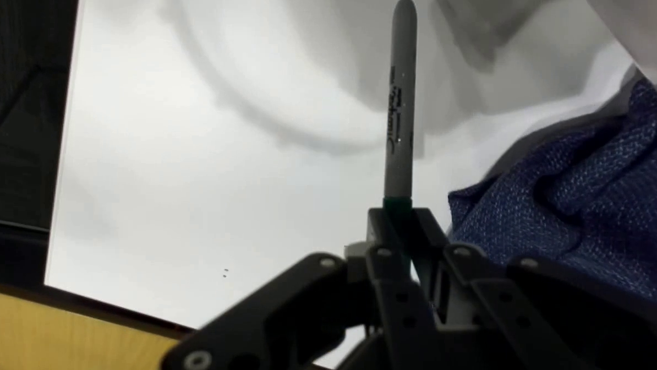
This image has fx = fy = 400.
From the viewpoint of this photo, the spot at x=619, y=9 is 21.3 cm away.
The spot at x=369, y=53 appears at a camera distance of 23.3 cm.
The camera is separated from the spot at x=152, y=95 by 25.4 cm.
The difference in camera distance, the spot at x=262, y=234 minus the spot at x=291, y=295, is 23.8 cm.
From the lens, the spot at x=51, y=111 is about 110.4 cm away.
